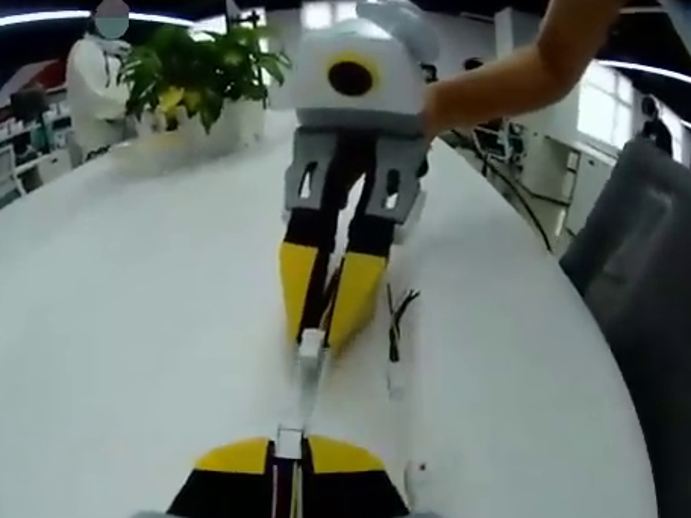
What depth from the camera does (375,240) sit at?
166mm

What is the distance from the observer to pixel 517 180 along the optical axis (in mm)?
3683

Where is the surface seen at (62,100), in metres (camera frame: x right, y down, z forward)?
(-4.389, -2.822, 3.199)

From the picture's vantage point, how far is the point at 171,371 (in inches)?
6.35

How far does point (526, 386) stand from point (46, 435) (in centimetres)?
29.5

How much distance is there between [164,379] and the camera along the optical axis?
0.156m

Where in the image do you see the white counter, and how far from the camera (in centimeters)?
(82, 368), 15.0 centimeters

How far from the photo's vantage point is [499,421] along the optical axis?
14.7cm

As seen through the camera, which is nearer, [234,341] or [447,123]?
[234,341]

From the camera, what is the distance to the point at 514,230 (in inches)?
14.14

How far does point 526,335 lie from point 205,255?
0.281 metres

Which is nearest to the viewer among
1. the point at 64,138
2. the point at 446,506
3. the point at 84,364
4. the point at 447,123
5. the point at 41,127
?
the point at 446,506

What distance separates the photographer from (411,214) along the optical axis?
17.5cm

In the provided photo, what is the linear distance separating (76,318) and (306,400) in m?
0.203

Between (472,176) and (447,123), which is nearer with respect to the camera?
(447,123)

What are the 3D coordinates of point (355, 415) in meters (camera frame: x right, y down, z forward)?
(0.007, 0.079, 0.150)

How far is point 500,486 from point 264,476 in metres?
0.120

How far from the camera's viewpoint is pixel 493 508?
10.4 cm
